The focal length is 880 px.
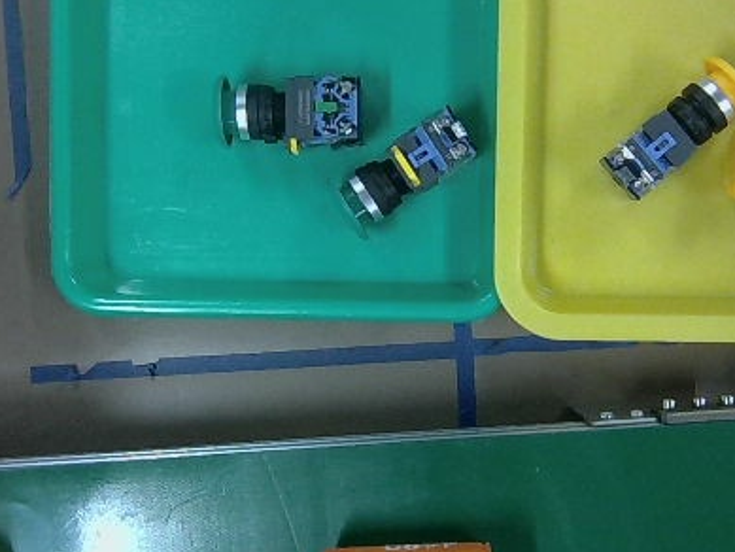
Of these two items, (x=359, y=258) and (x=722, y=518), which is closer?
(x=722, y=518)

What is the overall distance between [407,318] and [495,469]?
0.10 m

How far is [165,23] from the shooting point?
50.7cm

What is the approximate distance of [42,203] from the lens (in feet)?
1.69

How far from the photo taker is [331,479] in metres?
0.43

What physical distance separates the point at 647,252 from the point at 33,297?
13.76 inches

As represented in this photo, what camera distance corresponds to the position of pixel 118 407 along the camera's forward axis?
512 millimetres

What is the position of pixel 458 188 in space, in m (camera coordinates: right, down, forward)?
(0.051, -0.049, 0.492)

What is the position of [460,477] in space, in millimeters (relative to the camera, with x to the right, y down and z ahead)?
(45, 99, 424)

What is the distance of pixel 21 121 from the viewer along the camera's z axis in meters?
0.52

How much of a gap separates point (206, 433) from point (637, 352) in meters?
0.25

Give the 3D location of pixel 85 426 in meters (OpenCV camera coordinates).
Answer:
(-0.162, 0.087, 0.514)

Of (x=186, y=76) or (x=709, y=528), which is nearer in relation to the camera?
(x=709, y=528)

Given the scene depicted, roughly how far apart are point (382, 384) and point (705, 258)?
19.4 centimetres

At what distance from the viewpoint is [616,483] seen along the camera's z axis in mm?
416

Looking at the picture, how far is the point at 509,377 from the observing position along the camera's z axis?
490 mm

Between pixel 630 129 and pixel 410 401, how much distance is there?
195mm

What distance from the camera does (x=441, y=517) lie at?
0.43 metres

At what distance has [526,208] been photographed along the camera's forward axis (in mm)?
466

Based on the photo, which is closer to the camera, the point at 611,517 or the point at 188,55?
the point at 611,517

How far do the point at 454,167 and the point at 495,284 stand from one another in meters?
0.07
